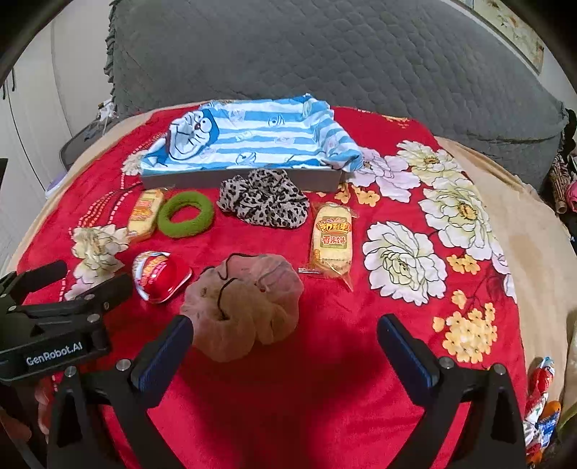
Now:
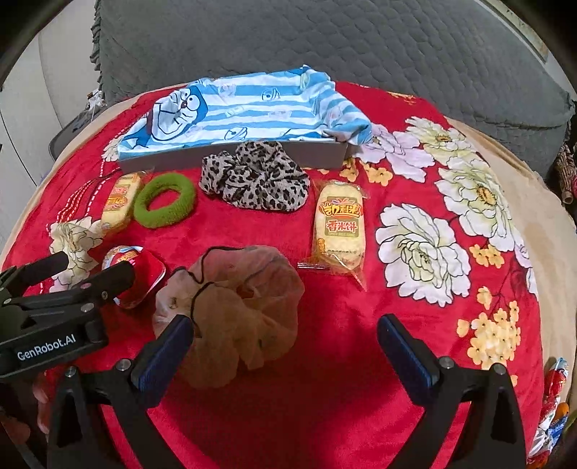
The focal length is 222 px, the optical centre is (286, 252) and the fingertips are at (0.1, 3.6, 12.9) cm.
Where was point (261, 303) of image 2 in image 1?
[271, 296]
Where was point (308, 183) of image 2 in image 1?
[307, 205]
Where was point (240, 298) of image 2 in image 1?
[258, 289]
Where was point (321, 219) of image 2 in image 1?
[318, 234]
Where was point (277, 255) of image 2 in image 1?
[283, 261]
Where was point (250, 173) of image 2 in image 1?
[261, 196]
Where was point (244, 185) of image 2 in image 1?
[256, 206]
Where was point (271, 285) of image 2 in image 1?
[279, 283]
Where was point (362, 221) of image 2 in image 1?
[351, 236]
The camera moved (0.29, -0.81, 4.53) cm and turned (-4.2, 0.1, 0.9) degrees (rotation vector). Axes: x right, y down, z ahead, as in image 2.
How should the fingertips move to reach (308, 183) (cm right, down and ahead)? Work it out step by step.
Same point in image 1: (307, 205)
Lens distortion: small
With the camera's turn undone = (307, 205) rotated by (4.2, -0.1, -0.9) degrees = (306, 187)
Disparity in y = 187 − 183 = 4 px, too small to triangulate
Estimated depth ≈ 20.1 cm
Right of the camera ≈ 2.0 cm
Down from the camera ≈ -6.5 cm
From the fingertips = (right, down, depth) − fingertips = (2.0, -6.5, 20.1) − (0.1, 3.6, 12.9) = (1.9, -10.1, 7.2) cm
Would the fingertips close on that exact spot? no
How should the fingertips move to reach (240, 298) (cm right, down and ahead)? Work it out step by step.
Same point in image 1: (258, 289)
Lens distortion: small
With the camera's turn undone = (258, 289) rotated by (4.2, -0.1, -0.9) degrees = (258, 273)
Disparity in y = 273 − 298 = -25 px
Pixels from centre = 273 − 252 = 21 px
Depth = (focal length × move down − pixels from centre × move ahead) ÷ disparity = (222 × (-0.81) − 21 × 4.53) ÷ (-25) = (-179.82 − 95.13) ÷ (-25) = -274.95 ÷ (-25) = 11.0 cm
Right of the camera ≈ -2.4 cm
Down from the camera ≈ 2.4 cm
From the fingertips = (right, down, depth) − fingertips = (-2.4, 2.4, 11.0) − (0.1, 3.6, 12.9) = (-2.5, -1.2, -1.9) cm
Would the fingertips close on that exact spot? maybe
